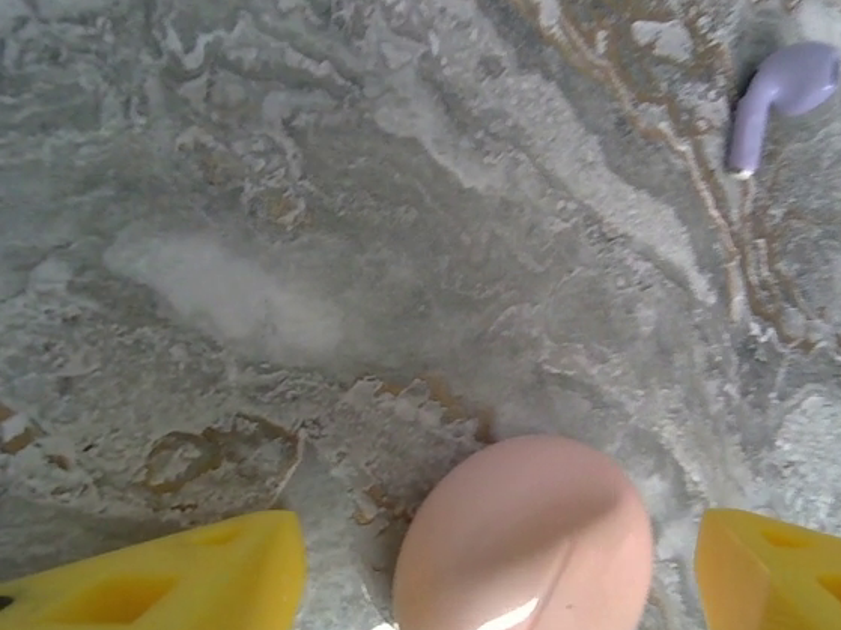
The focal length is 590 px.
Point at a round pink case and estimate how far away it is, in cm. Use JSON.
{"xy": [524, 560], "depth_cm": 9.1}
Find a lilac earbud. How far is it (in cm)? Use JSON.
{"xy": [780, 101], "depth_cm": 13.1}
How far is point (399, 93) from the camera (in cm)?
9.5
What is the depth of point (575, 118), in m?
0.113
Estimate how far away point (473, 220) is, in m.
0.104
